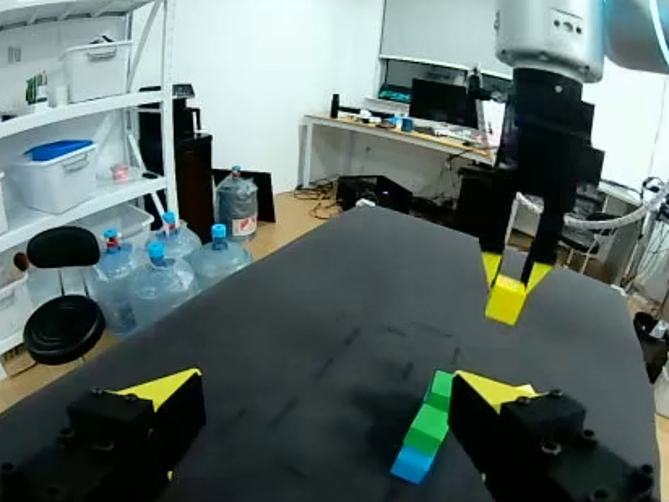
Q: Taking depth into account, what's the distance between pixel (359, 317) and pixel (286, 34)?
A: approx. 2424 mm
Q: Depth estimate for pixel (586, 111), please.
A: approx. 189 mm
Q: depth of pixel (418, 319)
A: approx. 466 mm
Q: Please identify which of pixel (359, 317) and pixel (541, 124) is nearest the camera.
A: pixel (541, 124)
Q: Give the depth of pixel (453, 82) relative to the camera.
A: approx. 2649 mm
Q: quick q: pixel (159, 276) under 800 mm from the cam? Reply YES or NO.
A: NO
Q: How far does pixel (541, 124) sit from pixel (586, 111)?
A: approx. 47 mm
